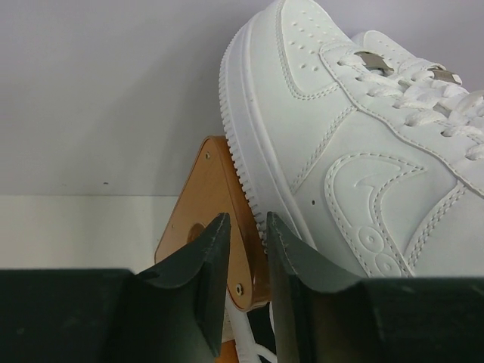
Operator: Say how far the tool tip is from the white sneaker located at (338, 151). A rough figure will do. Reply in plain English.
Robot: The gap between the jaw tips and the white sneaker located at (338, 151) is about 6 cm.
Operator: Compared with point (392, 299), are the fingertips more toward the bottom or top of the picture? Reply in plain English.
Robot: The fingertips are closer to the top edge than point (392, 299).
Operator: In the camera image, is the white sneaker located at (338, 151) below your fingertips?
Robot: No.
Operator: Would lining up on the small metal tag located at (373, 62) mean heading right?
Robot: yes
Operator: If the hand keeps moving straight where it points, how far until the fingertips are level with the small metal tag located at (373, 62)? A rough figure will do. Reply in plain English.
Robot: The approach depth from the fingertips to the small metal tag located at (373, 62) is about 6 cm.
